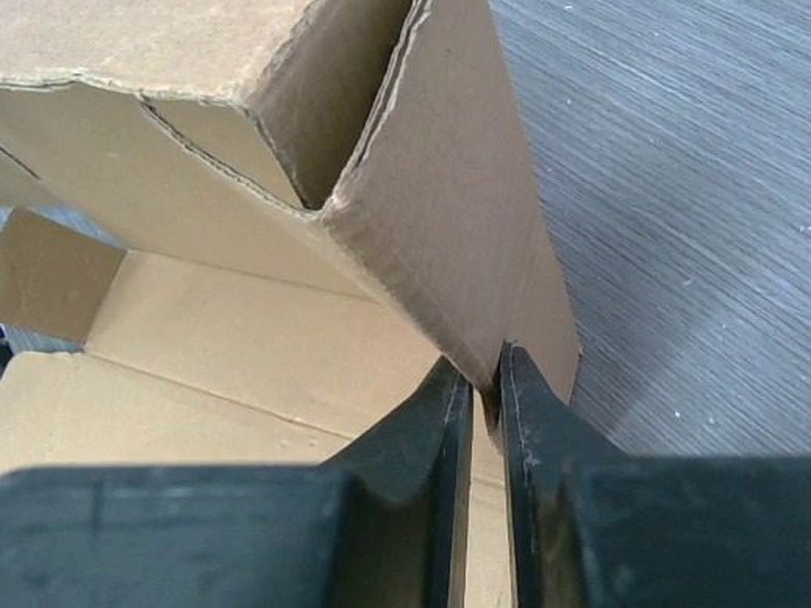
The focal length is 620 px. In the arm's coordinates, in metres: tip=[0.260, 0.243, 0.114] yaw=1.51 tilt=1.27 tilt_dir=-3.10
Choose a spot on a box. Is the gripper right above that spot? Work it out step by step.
Box: at (261, 86)
Spot straight below the gripper: (482, 354)
Gap right in the picture ≈ 0.002 m
Gap up in the picture ≈ 0.009 m
Picture right, in the arm's axes = (cos(yaw), sin(yaw)) = (cos(1.51), sin(1.51)) = (0.061, 0.998)
Picture up, in the arm's axes = (-sin(yaw), cos(yaw)) = (-0.998, 0.061)
Move = gap right × picture right + gap up × picture up = 0.002 × (0.061, 0.998) + 0.009 × (-0.998, 0.061) = (-0.009, 0.003) m
Target = tip + move = (0.260, 0.243) + (-0.009, 0.003) = (0.251, 0.246) m
Length of the move = √((-0.009)² + 0.003²) = 0.009 m
Lined up (within 0.02 m)? 0.009 < 0.02, so yes
